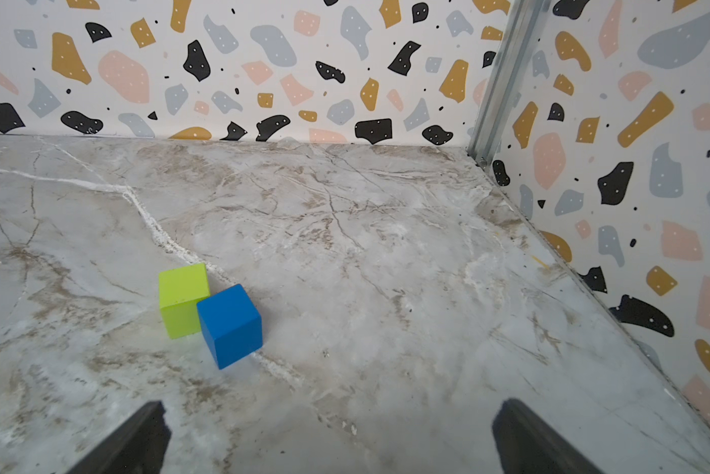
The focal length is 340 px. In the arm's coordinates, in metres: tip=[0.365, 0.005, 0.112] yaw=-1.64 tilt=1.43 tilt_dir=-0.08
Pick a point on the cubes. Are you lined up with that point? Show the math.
Cubes: at (212, 314)
Where the gripper would land if it went straight down: below the picture
Error right in the picture ≈ -0.064 m
Error up in the picture ≈ 0.090 m
Picture right, in the arm's axes = (cos(yaw), sin(yaw)) = (cos(-1.64), sin(-1.64)) = (-0.069, -0.998)
Picture up, in the arm's axes = (-sin(yaw), cos(yaw)) = (0.998, -0.069)
Move = error right × picture right + error up × picture up = -0.064 × (-0.069, -0.998) + 0.090 × (0.998, -0.069) = (0.094, 0.058) m
New position = tip + move = (0.365, 0.005) + (0.094, 0.058) = (0.459, 0.063) m
Distance to move = √(0.094² + 0.058²) = 0.110 m
Lined up (within 0.02 m)? 0.110 ≥ 0.02, so no
